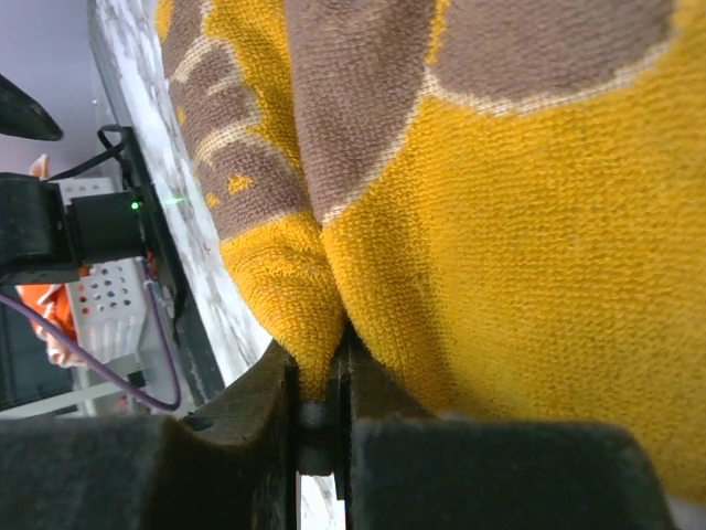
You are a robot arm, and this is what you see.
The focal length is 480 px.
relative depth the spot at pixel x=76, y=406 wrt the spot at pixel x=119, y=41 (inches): 60
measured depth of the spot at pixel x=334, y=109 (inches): 4
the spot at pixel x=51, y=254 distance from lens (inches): 15
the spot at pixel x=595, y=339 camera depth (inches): 3
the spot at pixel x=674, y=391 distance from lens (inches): 3
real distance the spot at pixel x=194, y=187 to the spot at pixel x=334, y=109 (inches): 9
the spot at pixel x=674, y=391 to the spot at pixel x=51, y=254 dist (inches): 17
